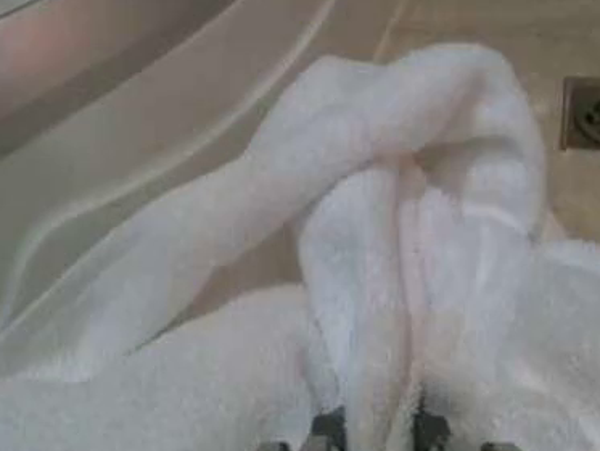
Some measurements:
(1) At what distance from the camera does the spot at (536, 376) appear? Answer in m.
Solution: about 0.198 m
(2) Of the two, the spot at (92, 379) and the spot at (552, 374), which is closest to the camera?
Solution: the spot at (552, 374)
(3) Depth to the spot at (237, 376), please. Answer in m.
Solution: about 0.210 m
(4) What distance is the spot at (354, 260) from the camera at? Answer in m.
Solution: about 0.213 m
